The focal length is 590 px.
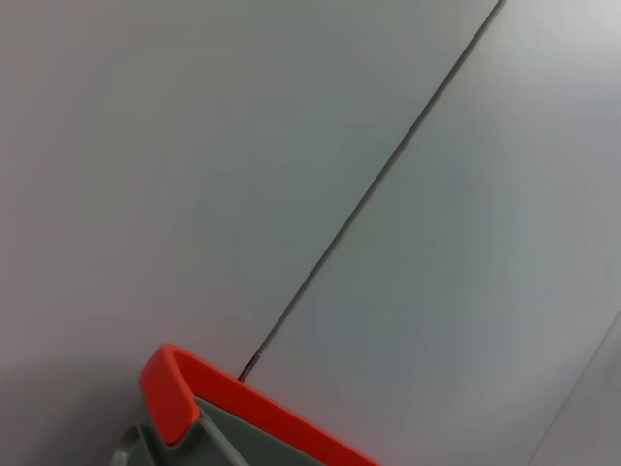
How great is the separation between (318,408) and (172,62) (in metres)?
0.319

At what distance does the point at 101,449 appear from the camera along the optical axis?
1.459ft

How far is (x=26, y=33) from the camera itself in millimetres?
382

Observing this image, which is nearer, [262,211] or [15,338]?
[15,338]

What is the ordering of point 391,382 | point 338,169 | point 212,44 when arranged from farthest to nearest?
point 391,382 > point 338,169 > point 212,44

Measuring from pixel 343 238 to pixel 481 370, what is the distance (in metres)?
0.235

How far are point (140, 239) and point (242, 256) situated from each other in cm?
8.2

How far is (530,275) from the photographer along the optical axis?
639 millimetres

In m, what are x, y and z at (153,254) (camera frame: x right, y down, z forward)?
(-0.112, 0.013, 0.441)

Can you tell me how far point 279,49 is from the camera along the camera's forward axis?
46.2cm

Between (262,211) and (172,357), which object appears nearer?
(172,357)

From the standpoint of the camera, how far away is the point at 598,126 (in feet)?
2.130

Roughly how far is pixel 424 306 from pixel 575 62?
0.300 m

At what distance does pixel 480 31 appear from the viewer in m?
0.553

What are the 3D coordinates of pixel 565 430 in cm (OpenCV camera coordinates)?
(31.2, 23.2, 71.4)

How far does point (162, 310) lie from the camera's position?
451 mm

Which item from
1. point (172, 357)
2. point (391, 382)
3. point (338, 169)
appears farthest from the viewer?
point (391, 382)

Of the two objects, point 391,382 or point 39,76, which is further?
point 391,382

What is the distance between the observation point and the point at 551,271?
2.148 feet

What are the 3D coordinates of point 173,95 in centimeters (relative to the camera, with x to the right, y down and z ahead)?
(-9.5, -10.2, 42.9)

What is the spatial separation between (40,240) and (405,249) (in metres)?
0.311

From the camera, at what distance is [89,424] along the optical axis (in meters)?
0.439

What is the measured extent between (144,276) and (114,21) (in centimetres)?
17.9
